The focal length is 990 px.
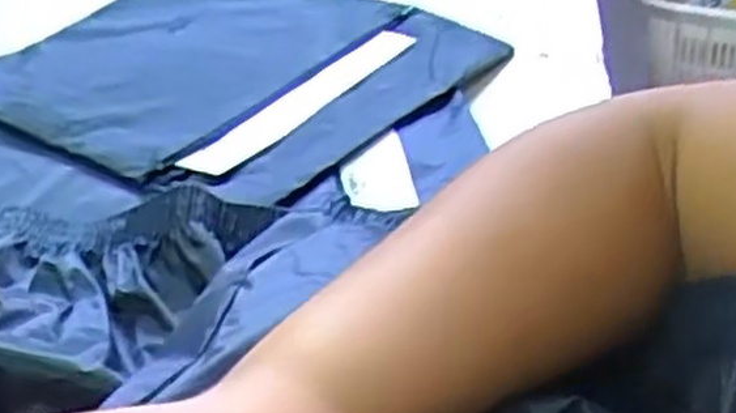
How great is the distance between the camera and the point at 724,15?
204.4 cm

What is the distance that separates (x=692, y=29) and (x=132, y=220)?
1777mm

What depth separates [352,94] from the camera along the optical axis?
2.187ft

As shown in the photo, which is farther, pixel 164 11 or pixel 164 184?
pixel 164 11

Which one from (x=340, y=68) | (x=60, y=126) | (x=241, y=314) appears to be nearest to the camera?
(x=241, y=314)

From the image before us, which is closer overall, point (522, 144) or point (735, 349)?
point (735, 349)

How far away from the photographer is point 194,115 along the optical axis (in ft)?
2.115

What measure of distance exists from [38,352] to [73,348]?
1.4 cm

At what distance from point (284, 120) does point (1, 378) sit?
0.367 meters

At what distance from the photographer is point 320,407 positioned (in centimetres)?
25.1

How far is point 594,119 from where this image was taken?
0.386 m

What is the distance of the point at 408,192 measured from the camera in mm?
573

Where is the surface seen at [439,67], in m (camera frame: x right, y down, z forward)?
(0.050, -0.098, 0.701)

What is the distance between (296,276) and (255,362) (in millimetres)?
126

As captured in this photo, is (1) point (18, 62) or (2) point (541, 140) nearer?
(2) point (541, 140)

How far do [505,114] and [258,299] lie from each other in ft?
2.491

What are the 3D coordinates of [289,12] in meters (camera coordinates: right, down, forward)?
(-0.063, -0.157, 0.796)

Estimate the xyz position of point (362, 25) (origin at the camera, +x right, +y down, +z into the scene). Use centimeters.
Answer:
(-0.4, -13.7, 75.0)

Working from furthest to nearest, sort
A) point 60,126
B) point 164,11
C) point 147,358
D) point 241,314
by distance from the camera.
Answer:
point 164,11 > point 60,126 > point 147,358 > point 241,314

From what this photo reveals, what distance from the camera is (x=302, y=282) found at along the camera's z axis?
1.262 ft

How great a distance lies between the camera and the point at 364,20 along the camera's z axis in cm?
75.5

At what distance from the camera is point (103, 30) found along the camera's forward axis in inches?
32.18

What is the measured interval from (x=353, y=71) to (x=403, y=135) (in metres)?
0.133
